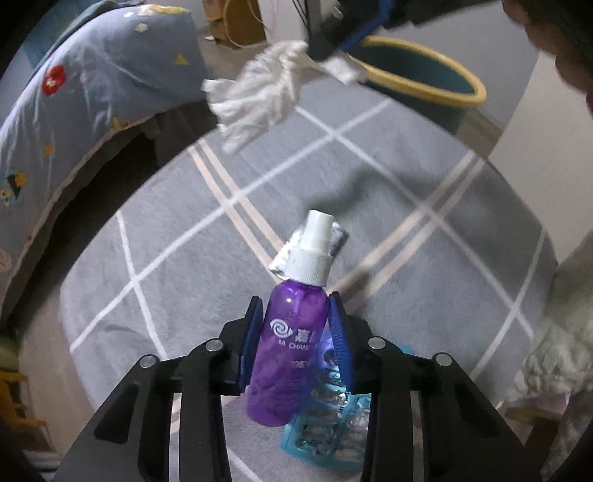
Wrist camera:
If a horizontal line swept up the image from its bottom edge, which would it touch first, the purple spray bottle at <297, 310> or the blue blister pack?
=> the blue blister pack
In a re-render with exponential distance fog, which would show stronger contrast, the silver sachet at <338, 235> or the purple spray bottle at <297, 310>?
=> the purple spray bottle
